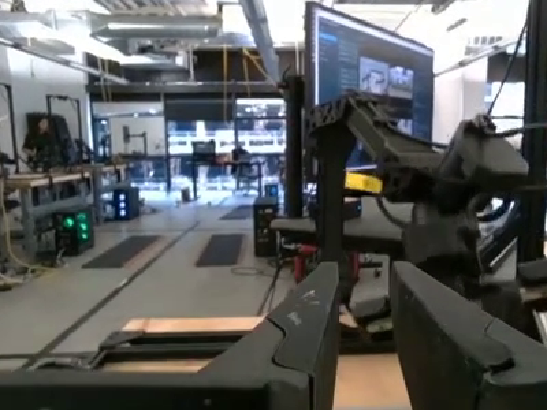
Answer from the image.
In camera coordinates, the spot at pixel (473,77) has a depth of 5.30 m.
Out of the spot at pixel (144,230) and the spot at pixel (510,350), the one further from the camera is the spot at pixel (144,230).
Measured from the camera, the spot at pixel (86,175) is 5.04 m away.
